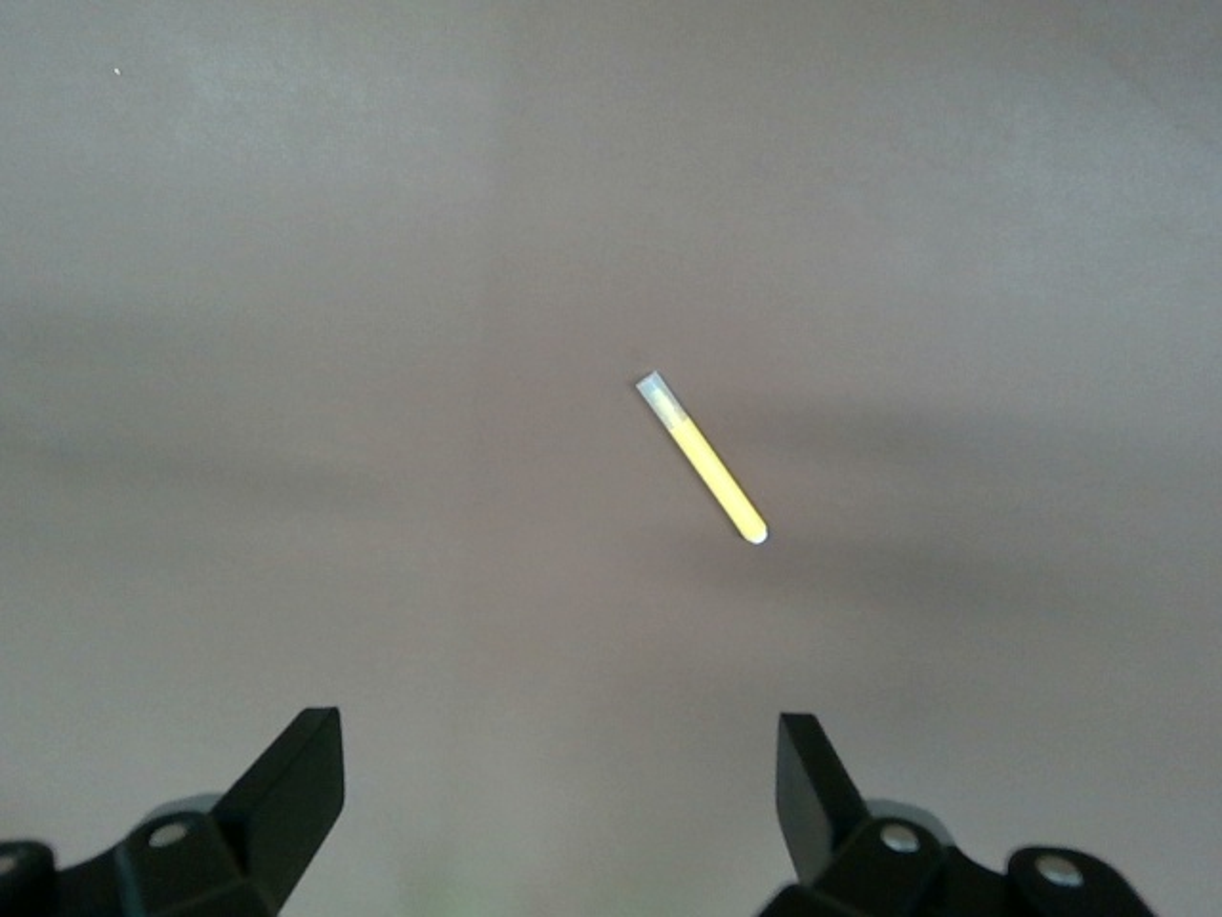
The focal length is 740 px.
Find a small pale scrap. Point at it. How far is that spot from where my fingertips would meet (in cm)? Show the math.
Where the fingertips would meet: pixel (567, 730), depth ≈ 16.4 cm
Small pale scrap: pixel (745, 516), depth ≈ 49.2 cm
Forward = object depth − fingertip depth = 49.2 − 16.4 = 32.8 cm
Right of the fingertips ≈ 9.7 cm
Down from the fingertips ≈ -2.3 cm
Straight-line distance = √(forward² + right² + down²) = √(32.8² + 9.7² + (-2.3)²) = 34.3 cm
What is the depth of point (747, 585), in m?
0.508
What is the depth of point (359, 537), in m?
0.495
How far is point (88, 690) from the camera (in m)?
0.528
